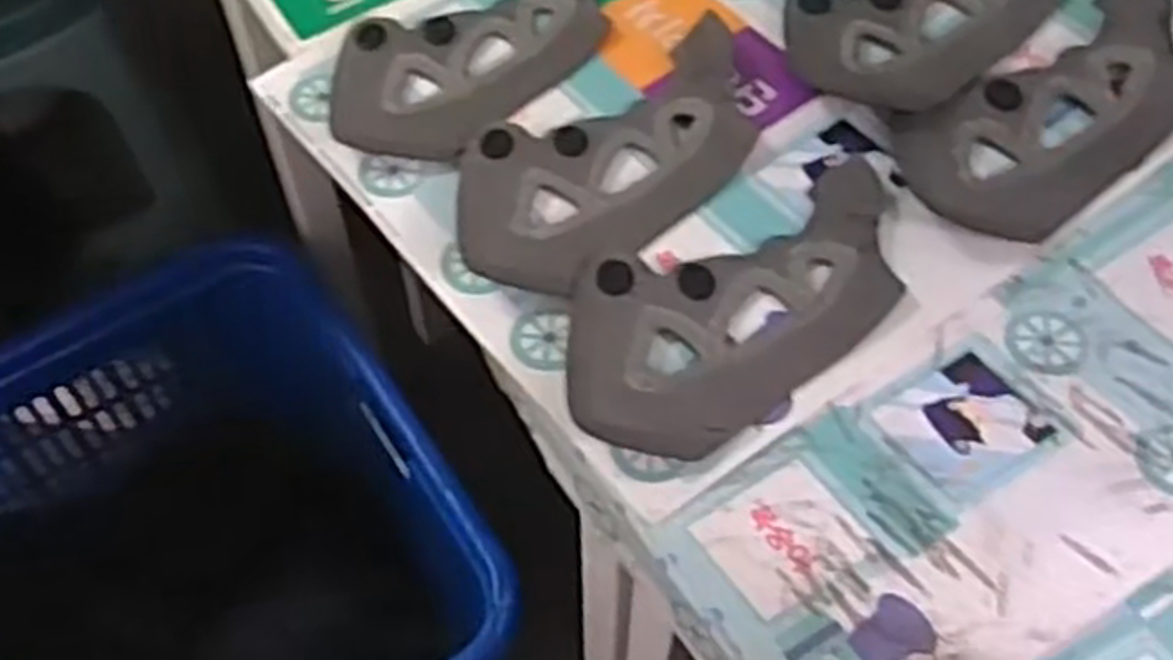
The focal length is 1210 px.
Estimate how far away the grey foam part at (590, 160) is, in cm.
67.8
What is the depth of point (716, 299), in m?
0.618
